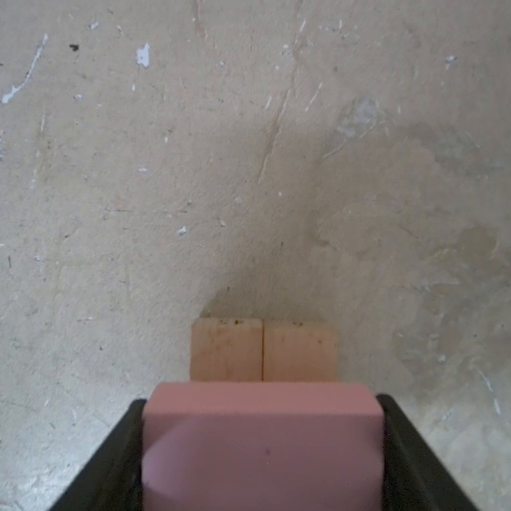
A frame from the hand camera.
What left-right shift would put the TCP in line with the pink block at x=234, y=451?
Left: 0.4 centimeters

